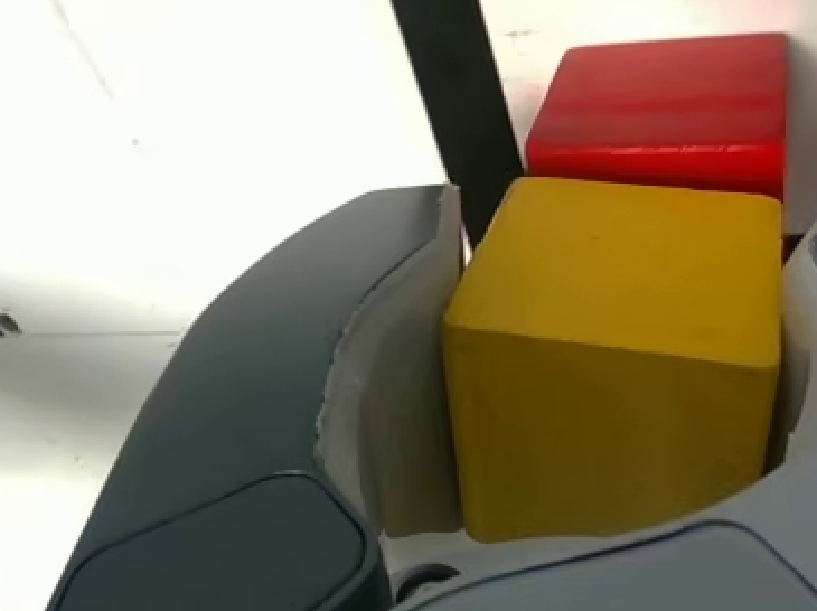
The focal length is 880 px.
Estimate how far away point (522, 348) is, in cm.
10.5
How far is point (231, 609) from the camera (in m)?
0.065
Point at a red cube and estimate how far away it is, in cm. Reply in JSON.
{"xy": [654, 113], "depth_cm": 14.1}
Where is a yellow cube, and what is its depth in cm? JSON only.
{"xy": [614, 309], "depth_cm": 10.7}
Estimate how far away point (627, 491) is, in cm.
11.1
